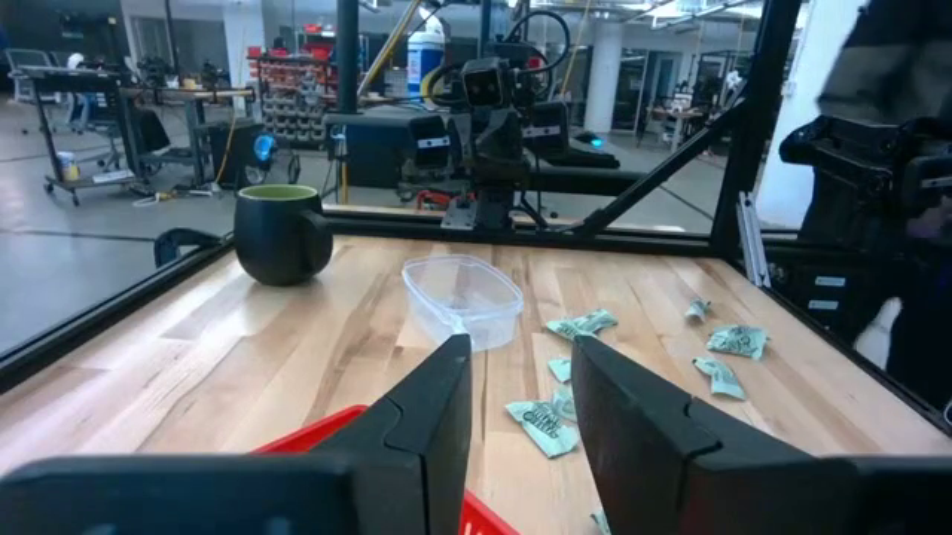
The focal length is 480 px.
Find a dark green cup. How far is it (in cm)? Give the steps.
Position in the image: (284, 229)
Edges: (234, 235), (332, 235)
Apparent size = 332 - 234 = 98 px
Actual size: about 10.3 cm
Depth = focal length * actual size / apparent size = 480 * 10.3 / 98 = 50.4 cm
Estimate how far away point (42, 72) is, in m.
3.105
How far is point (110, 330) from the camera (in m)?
0.427
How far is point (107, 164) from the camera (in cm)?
346.1
